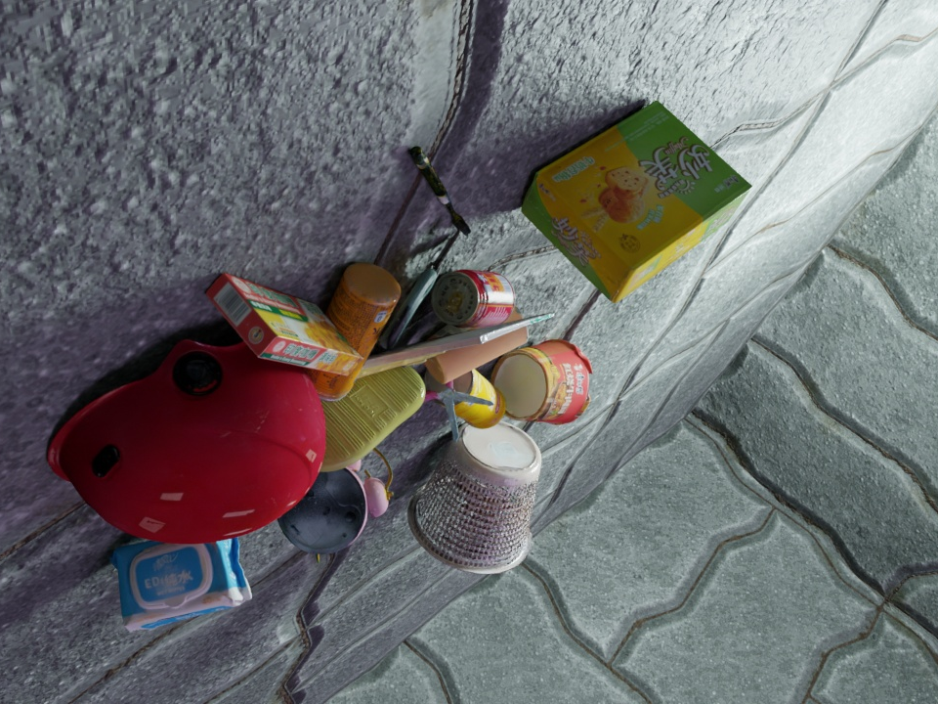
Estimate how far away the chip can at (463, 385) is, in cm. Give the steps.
Edges: (429, 373), (493, 425)
Actual size parallel to the image plane ≈ 11.8 cm
Size in the image = √((493 - 429)² + (425 - 373)²) = 82 px
Focal length ≈ 900 px
Distance = focal length · actual size / size in the image = 900 · 11.8 / 82 = 129.5 cm
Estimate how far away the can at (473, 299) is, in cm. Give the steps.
Edges: (430, 299), (515, 299)
Actual size parallel to the image plane ≈ 9.7 cm
Size in the image = 515 - 430 = 85 px
Distance = focal length · actual size / size in the image = 900 · 9.7 / 85 = 102.7 cm
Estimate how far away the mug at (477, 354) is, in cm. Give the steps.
Edges: (429, 374), (527, 337)
Actual size parallel to the image plane ≈ 13.2 cm
Size in the image = √((527 - 429)² + (374 - 337)²) = 105 px
Distance = focal length · actual size / size in the image = 900 · 13.2 / 105 = 113.1 cm
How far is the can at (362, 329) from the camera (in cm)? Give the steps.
Edges: (384, 268), (320, 397)
Actual size parallel to the image plane ≈ 14.2 cm
Size in the image = √((384 - 320)² + (397 - 268)²) = 144 px
Distance = focal length · actual size / size in the image = 900 · 14.2 / 144 = 88.8 cm
